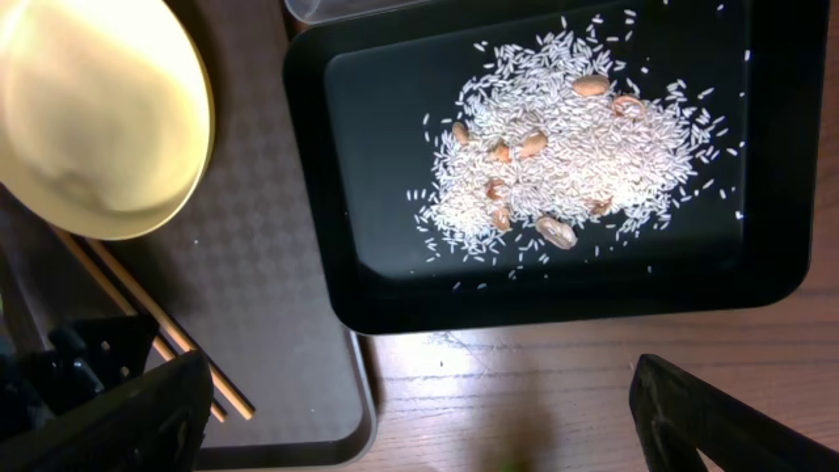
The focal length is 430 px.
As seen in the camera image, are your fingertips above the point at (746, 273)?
No

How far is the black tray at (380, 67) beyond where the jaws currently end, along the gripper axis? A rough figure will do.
21cm

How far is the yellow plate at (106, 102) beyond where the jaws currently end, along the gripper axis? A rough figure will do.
24cm

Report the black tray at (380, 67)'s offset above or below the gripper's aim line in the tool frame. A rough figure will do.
Up: 6cm

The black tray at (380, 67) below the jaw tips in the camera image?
No

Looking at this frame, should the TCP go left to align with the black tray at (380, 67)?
Yes

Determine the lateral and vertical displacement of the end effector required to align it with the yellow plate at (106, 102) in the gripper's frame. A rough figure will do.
Left: 22cm; up: 3cm

